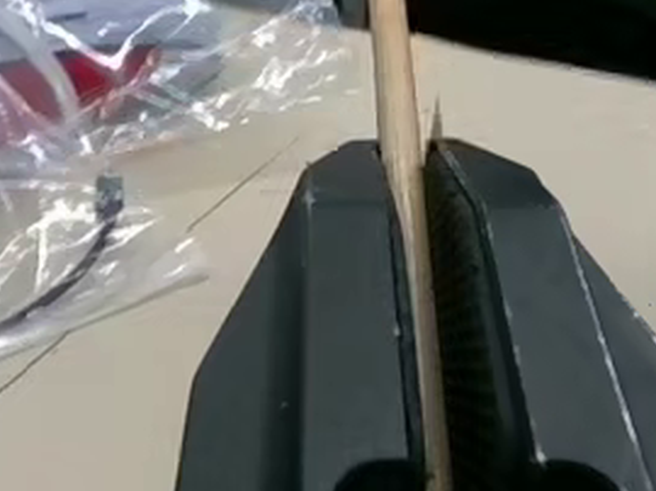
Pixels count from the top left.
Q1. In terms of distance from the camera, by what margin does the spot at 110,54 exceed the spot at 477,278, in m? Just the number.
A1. 0.398

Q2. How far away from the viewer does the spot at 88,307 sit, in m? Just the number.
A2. 0.382

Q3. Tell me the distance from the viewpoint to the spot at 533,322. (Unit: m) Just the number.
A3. 0.067

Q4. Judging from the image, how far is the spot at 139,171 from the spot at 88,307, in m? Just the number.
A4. 0.109

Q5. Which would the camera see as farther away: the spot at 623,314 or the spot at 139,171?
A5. spot at 139,171

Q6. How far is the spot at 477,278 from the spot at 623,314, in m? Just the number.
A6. 0.011

